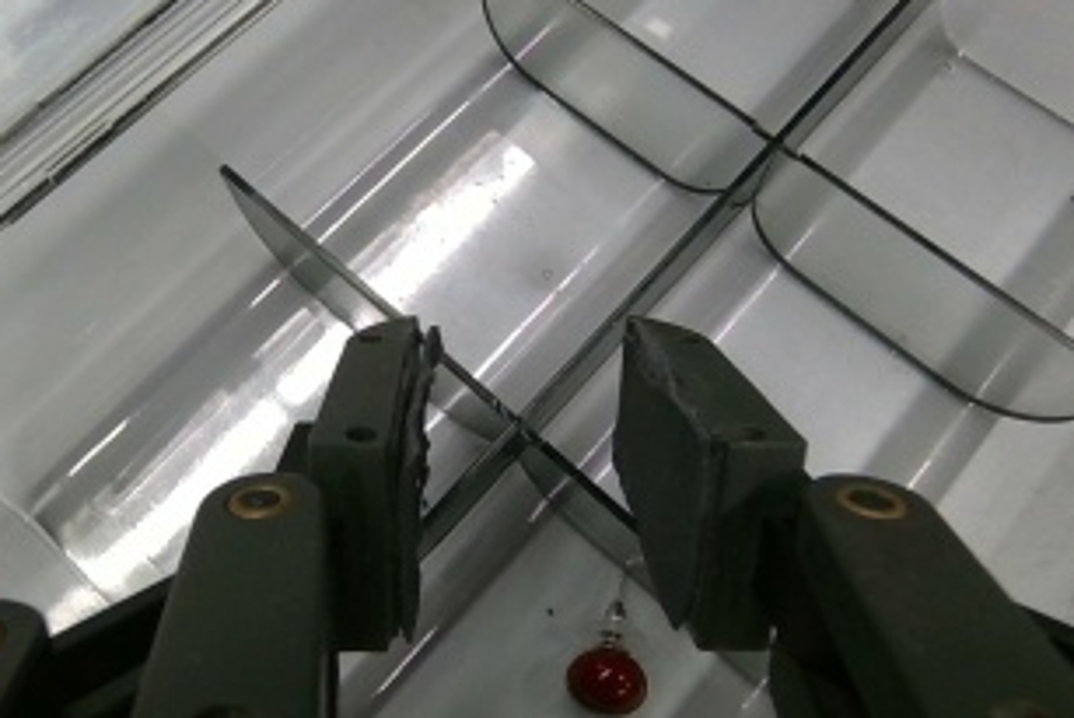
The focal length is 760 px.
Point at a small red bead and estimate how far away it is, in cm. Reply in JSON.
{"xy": [606, 674], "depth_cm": 10.4}
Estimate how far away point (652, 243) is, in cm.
13.6
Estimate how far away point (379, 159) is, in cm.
14.3
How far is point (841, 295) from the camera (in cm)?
13.0
